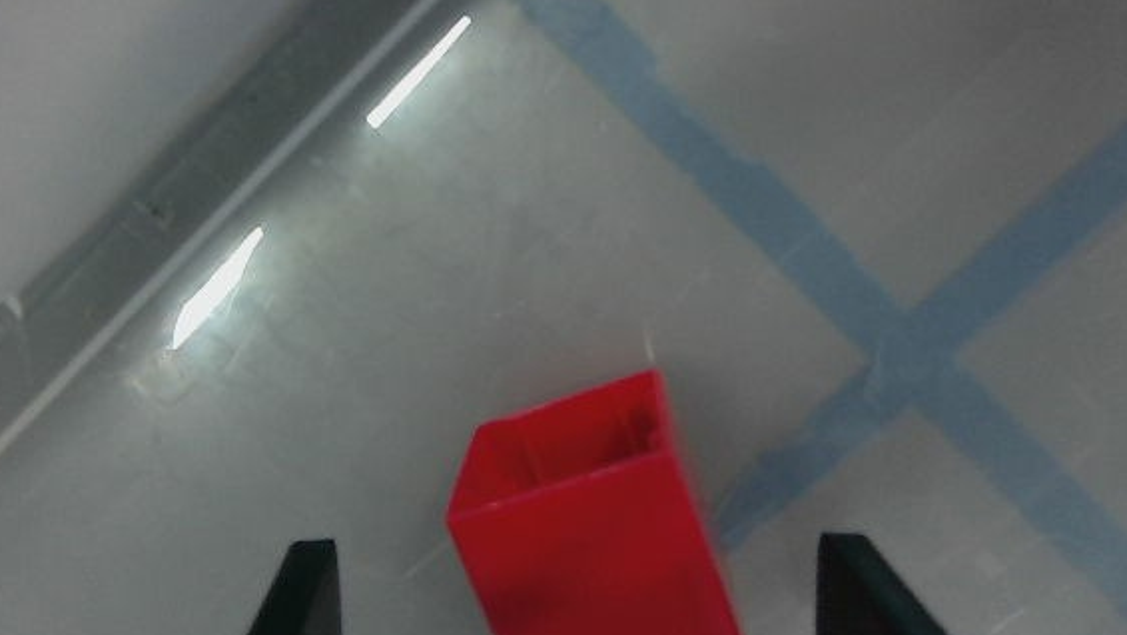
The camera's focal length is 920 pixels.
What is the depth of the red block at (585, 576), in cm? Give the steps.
Physical size ≈ 3.0 cm
Opposite edges: (485, 608), (708, 538)
Size in the image = √((708 - 485)² + (608 - 538)²) = 234 px
Distance from the camera = focal length · physical size / size in the image = 920 · 3.0 / 234 = 11.8 cm
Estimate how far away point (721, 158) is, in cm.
14.1
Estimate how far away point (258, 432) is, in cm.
15.8
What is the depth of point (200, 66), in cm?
14.5
